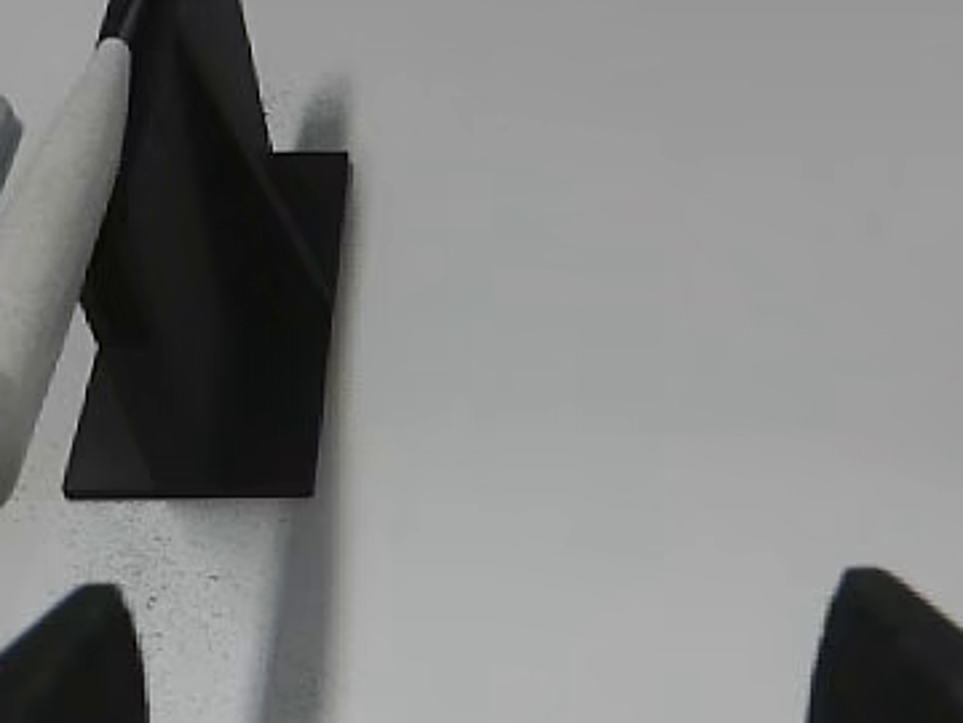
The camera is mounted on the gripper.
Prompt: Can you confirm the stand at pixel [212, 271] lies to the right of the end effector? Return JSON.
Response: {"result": false}

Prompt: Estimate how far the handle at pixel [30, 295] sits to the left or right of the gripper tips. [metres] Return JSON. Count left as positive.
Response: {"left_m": 0.089}

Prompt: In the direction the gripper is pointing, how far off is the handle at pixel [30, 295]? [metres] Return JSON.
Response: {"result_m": 0.155}

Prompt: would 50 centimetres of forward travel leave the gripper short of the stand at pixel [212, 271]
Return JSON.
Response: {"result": false}

